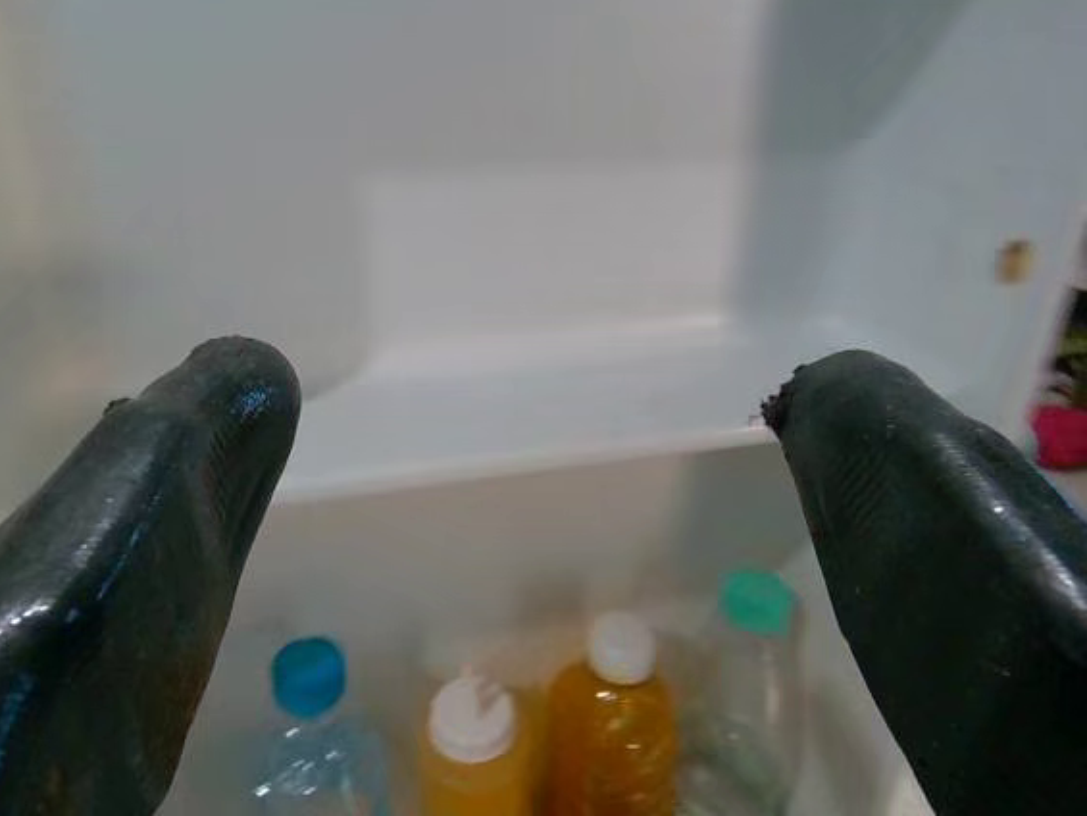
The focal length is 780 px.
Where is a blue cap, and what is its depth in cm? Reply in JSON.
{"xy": [306, 670], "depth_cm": 30.3}
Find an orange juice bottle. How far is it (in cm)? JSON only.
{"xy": [478, 768], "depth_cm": 33.4}
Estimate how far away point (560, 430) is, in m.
0.253
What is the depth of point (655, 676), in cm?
34.6
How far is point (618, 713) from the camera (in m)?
0.339
